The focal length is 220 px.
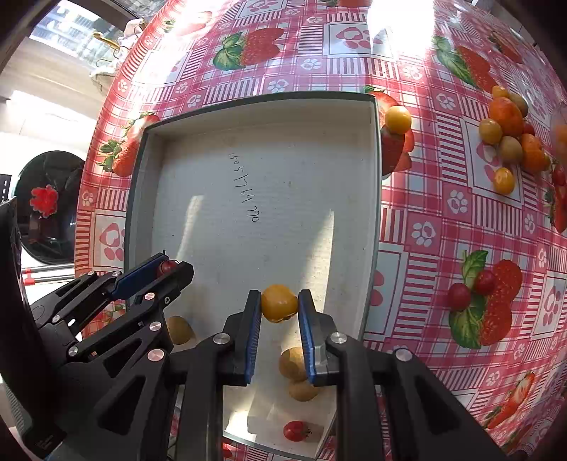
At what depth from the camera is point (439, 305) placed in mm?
127

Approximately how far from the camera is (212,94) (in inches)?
7.35

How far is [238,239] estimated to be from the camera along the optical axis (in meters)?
0.169

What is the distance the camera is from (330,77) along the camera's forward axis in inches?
5.94

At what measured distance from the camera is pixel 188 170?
186 mm

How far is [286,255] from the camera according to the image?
15.7 centimetres

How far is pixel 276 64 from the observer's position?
165 mm

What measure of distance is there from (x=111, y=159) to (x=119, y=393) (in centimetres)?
26.0

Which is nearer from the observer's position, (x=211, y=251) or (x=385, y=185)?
(x=385, y=185)

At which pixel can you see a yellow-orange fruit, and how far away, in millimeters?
[279,303], 110 millimeters

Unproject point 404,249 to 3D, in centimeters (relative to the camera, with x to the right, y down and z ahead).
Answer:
(9.0, 0.5, 13.7)

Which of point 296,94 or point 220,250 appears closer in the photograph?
point 296,94

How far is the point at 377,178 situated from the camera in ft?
0.379

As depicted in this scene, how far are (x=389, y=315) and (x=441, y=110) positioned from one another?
0.177m

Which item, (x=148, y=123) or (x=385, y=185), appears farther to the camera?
(x=148, y=123)

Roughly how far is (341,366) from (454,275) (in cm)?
12.8

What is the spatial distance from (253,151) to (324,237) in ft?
0.291

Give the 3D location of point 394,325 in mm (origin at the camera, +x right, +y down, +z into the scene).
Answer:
(87, 62, 138)
